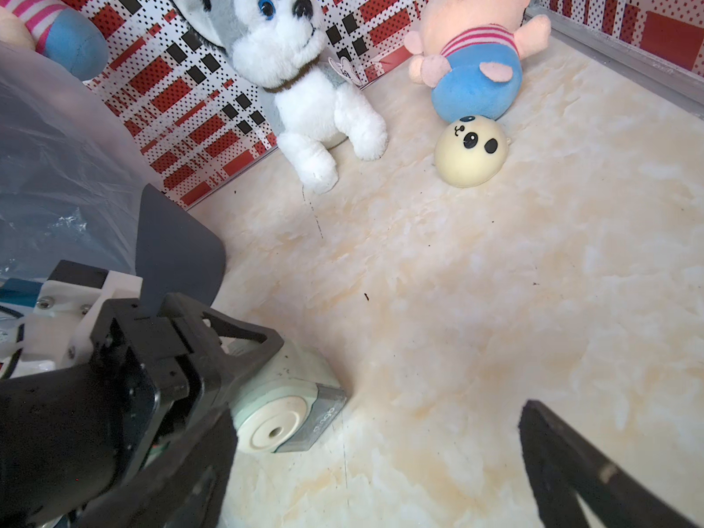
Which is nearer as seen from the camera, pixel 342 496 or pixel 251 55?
pixel 342 496

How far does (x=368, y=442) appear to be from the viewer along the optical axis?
0.234 metres

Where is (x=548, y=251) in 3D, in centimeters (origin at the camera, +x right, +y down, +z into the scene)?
(16.0, -0.9, 22.9)

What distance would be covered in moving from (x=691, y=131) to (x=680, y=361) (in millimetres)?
178

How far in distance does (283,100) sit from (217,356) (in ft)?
0.942

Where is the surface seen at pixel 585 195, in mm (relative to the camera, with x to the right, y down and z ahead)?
(197, -54, 233)

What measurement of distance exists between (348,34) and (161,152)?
0.389m

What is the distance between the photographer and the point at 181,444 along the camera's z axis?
3.15 inches

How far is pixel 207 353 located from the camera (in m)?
0.160

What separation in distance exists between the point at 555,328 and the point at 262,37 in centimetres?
34.9

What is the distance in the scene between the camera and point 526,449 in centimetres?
9.0

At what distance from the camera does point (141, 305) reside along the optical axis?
166 millimetres

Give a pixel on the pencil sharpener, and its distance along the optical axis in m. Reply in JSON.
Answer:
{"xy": [287, 403], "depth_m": 0.199}

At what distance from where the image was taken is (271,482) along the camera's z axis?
259 millimetres

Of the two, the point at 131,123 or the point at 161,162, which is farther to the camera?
the point at 161,162

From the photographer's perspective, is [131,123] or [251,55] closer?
[251,55]

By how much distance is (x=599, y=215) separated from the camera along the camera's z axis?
0.726 ft

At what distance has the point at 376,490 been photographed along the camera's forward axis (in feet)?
0.709
